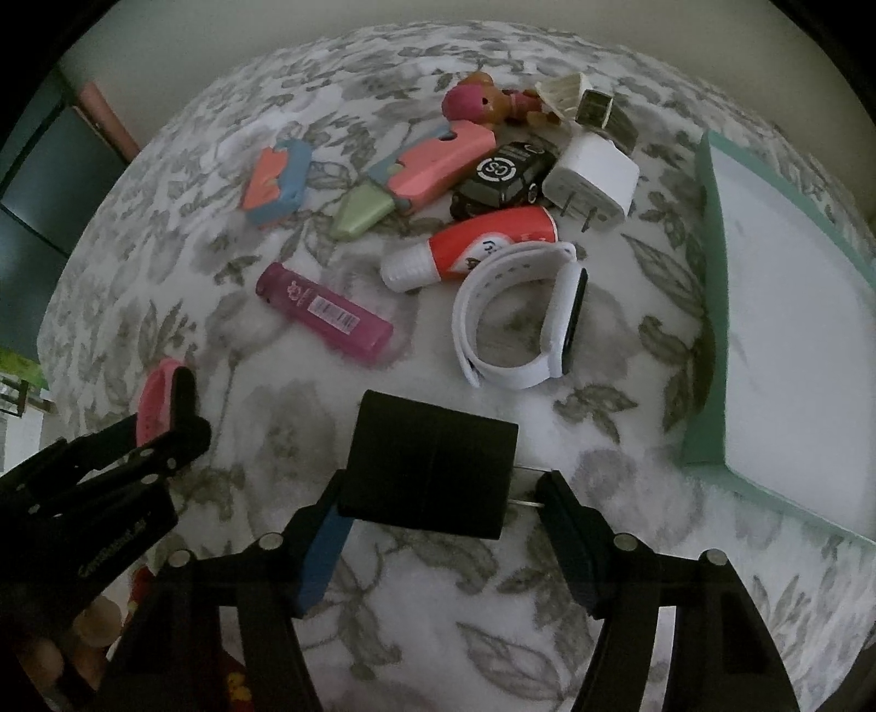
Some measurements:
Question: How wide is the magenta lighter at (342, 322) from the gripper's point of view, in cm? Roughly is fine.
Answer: 2 cm.

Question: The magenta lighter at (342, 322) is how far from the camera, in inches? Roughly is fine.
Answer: 5 in.

